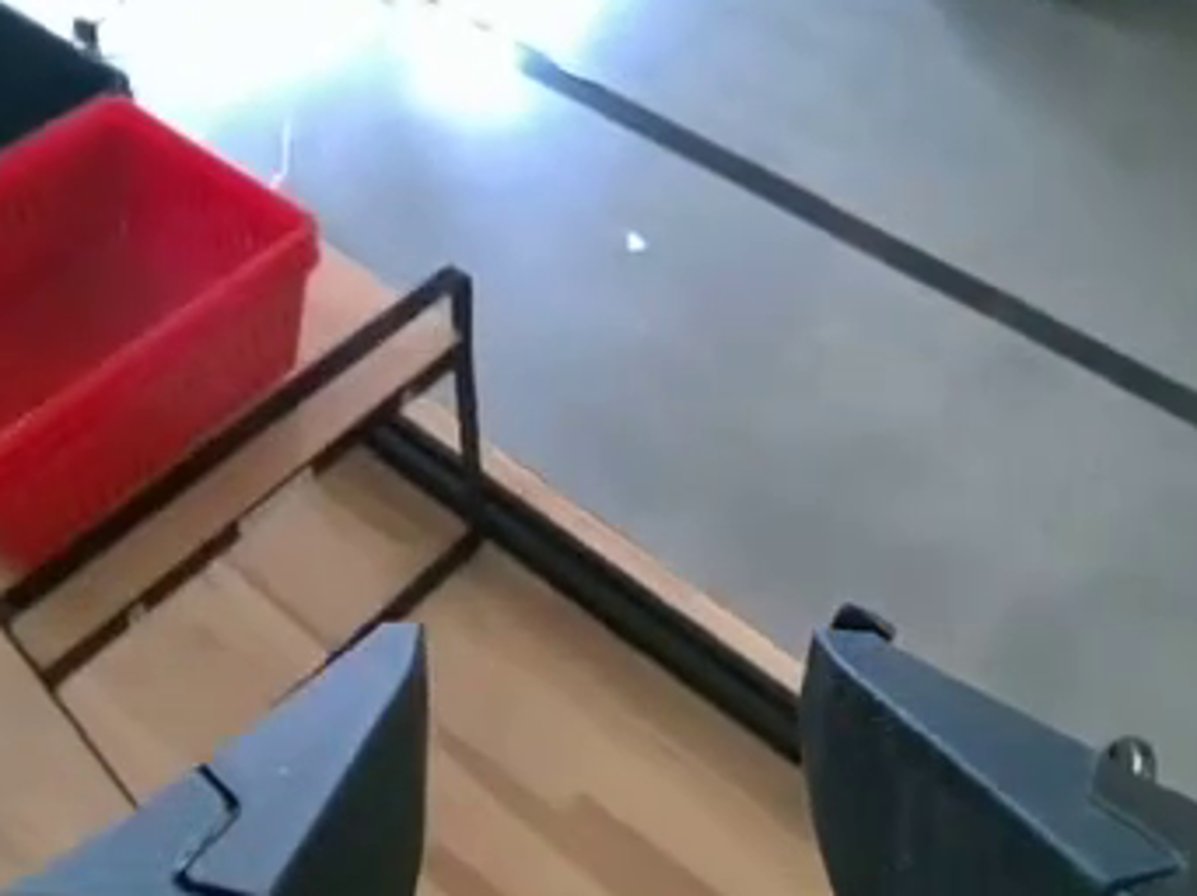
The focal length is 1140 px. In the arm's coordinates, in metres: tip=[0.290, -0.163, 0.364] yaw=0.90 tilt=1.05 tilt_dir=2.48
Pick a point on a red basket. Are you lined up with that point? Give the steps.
Red basket: at (22, 313)
Spot straight below the gripper: below the image
Gap right in the image ≈ -0.204 m
Gap up in the image ≈ 0.268 m
Image right, in the arm's axes = (cos(yaw), sin(yaw)) = (cos(0.90), sin(0.90)) = (0.622, 0.783)
Image up, in the arm's axes = (-sin(yaw), cos(yaw)) = (-0.783, 0.622)
Move = gap right × image right + gap up × image up = -0.204 × (0.622, 0.783) + 0.268 × (-0.783, 0.622) = (-0.337, 0.007) m
Goal = tip + move = (0.290, -0.163) + (-0.337, 0.007) = (-0.047, -0.156) m
Distance to move = √((-0.337)² + 0.007²) = 0.337 m
Lined up (within 0.02 m)? 0.337 ≥ 0.02, so no
